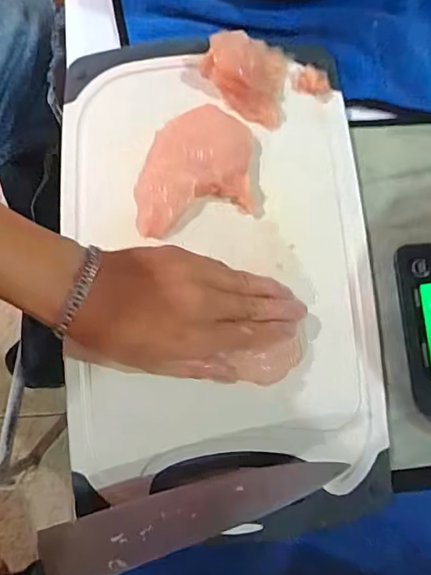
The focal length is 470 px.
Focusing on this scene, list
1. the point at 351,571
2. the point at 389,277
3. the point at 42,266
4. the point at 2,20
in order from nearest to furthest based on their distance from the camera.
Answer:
the point at 42,266 → the point at 351,571 → the point at 389,277 → the point at 2,20

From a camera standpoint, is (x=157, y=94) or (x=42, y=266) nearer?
(x=42, y=266)

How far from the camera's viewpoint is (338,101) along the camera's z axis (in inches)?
15.86

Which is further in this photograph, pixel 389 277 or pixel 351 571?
pixel 389 277

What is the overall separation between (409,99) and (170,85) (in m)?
0.201

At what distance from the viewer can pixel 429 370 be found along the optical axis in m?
0.361

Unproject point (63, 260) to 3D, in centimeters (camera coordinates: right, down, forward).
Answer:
(-9.4, -1.6, 28.9)

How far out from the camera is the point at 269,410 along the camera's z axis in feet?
1.153

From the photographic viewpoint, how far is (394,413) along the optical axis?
0.360 meters

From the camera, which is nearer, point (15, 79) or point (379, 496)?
point (379, 496)

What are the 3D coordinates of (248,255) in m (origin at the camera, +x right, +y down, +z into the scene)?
(0.025, -0.025, 0.374)

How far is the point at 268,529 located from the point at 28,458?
59.3cm

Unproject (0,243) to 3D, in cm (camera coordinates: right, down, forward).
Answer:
(-12.8, -2.6, 27.6)

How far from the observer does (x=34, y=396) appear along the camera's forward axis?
2.749 ft

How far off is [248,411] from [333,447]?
2.57 inches

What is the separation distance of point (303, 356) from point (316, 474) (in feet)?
0.277

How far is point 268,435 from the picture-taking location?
13.64 inches

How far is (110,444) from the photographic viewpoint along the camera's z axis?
34.0 centimetres

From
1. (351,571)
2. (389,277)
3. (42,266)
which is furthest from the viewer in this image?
(389,277)

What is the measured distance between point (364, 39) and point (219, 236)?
0.686 feet

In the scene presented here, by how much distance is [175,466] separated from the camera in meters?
0.330

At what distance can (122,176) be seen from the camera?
1.224ft

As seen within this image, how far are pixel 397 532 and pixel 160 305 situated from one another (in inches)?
9.19
